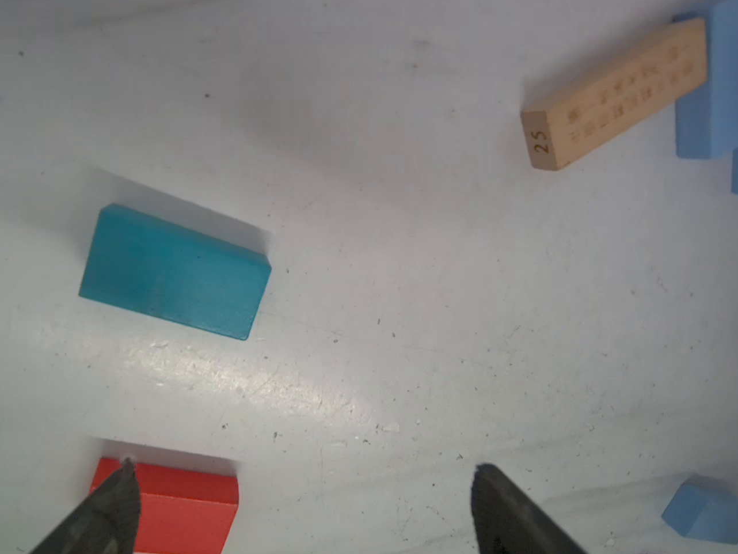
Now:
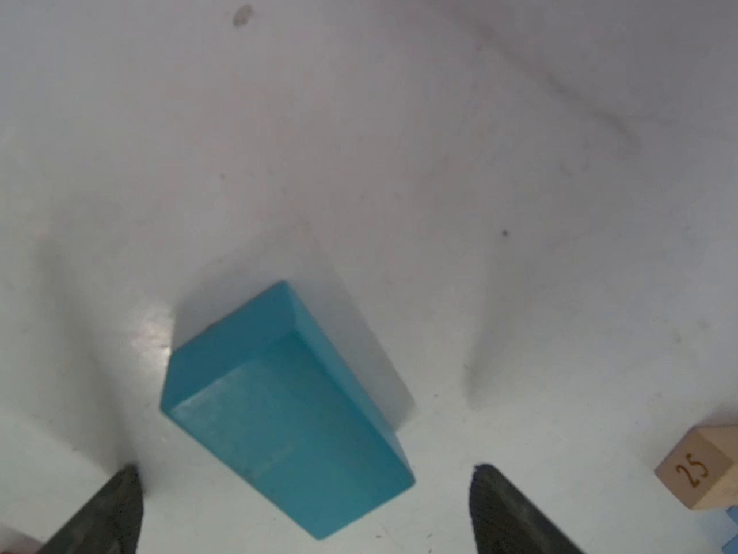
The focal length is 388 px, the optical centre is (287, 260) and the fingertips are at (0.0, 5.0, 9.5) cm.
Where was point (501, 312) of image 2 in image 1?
[254, 137]
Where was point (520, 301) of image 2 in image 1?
[259, 122]
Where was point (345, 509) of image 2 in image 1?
[241, 309]
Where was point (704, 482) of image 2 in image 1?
[548, 143]
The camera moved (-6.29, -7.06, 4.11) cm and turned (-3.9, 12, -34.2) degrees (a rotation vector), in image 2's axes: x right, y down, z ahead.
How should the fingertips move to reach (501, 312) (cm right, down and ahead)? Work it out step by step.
In image 1: (254, 137)
Lens distortion: small
Without the rotation = (254, 137) rotated by (3.9, -12, 34.2) degrees = (260, 85)
Shift in x = 260 - 501 = -241 px
Pixels from centre = 260 - 287 = -27 px
Depth = (focal length * move right - pixels from centre * move ahead) / shift = (388 * (-6.29) - (-27) * 4.11) / (-241) = (-2440.52 - (-110.97)) / (-241) = -2329.55 / (-241) = 9.7 cm
Right of the camera = (x - centre x) * depth / focal length = (501 - 287) * 9.7 / 388 = 5.3 cm
Down from the camera = (y - centre y) * depth / focal length = (312 - 260) * 9.7 / 388 = 1.3 cm
Offset = (right, down, depth) - fingertips = (5.3, 1.3, 9.7) - (0.0, 5.0, 9.5) = (5.3, -3.7, 0.2) cm
Between the fingers? no
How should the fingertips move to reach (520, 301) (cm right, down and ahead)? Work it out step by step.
In image 1: (259, 122)
Lens distortion: small
Without the rotation = (259, 122) rotated by (3.9, -12, 34.2) degrees = (273, 75)
Shift in x = 273 - 520 = -247 px
Pixels from centre = 273 - 287 = -14 px
Depth = (focal length * move right - pixels from centre * move ahead) / shift = (388 * (-6.29) - (-14) * 4.11) / (-247) = (-2440.52 - (-57.54)) / (-247) = -2382.98 / (-247) = 9.6 cm
Right of the camera = (x - centre x) * depth / focal length = (520 - 287) * 9.6 / 388 = 5.8 cm
Down from the camera = (y - centre y) * depth / focal length = (301 - 260) * 9.6 / 388 = 1.0 cm
Offset = (right, down, depth) - fingertips = (5.8, 1.0, 9.6) - (0.0, 5.0, 9.5) = (5.8, -4.0, 0.1) cm
Between the fingers? no
